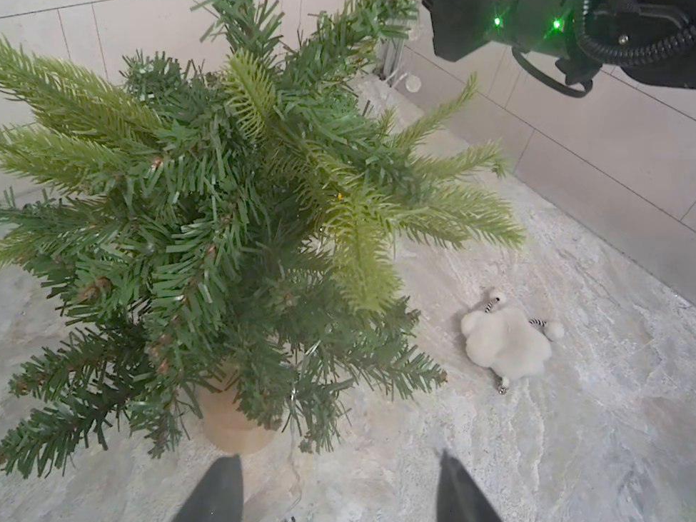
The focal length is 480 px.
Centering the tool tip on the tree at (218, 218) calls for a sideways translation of 0.056m to the left.
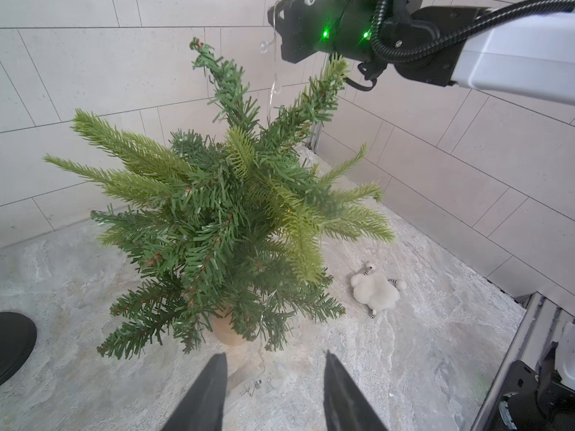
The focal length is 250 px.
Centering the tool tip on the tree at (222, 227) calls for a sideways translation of 0.043m to the left.
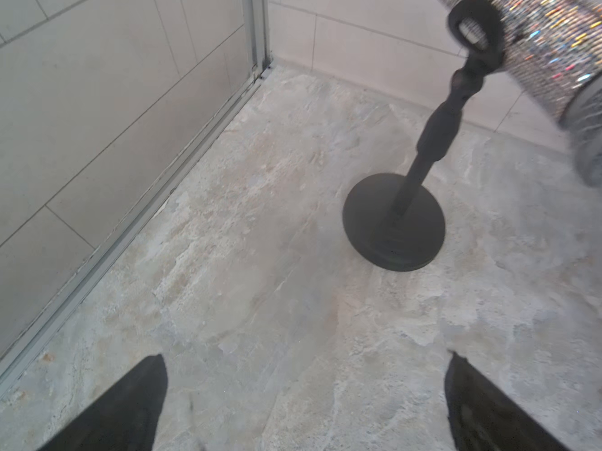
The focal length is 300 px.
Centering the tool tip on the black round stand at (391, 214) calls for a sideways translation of 0.095m to the right.
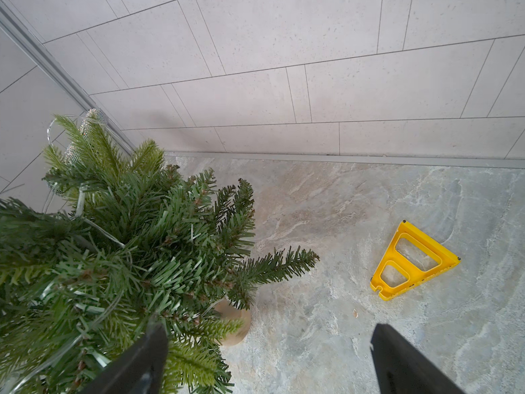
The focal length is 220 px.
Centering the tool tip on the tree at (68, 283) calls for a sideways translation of 0.124m to the left.
